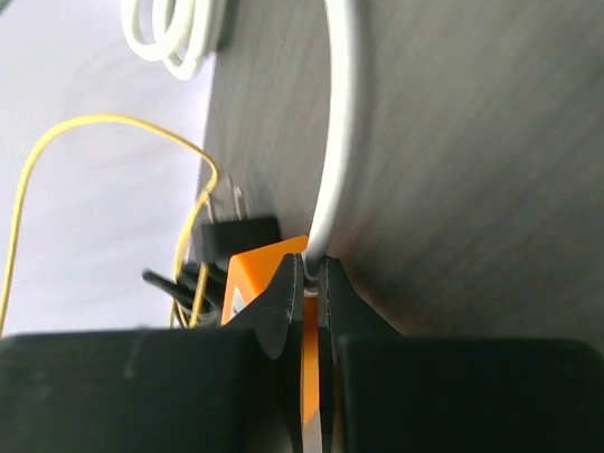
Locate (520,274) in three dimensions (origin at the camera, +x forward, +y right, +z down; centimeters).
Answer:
(8.7, 4.5, 1.0)

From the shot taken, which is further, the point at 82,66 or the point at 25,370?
the point at 82,66

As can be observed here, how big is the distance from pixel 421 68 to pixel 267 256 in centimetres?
8.8

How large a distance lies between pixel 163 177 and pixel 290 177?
178 millimetres

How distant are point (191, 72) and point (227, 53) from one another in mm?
19

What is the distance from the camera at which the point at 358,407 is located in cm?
3.7

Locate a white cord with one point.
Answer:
(346, 118)

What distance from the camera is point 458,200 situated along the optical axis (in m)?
0.098

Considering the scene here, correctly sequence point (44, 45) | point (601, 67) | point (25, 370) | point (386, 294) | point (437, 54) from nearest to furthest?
1. point (25, 370)
2. point (601, 67)
3. point (437, 54)
4. point (386, 294)
5. point (44, 45)

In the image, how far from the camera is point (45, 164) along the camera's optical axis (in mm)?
271

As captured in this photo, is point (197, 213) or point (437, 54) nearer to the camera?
point (437, 54)

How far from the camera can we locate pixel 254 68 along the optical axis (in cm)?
18.4

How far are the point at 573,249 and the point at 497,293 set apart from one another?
0.021 m

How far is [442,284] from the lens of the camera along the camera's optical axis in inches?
4.27

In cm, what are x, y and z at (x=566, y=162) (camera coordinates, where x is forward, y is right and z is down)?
(7.4, 4.6, -1.1)

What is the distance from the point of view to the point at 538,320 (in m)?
0.086

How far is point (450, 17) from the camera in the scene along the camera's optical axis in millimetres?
89

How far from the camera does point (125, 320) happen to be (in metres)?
0.513
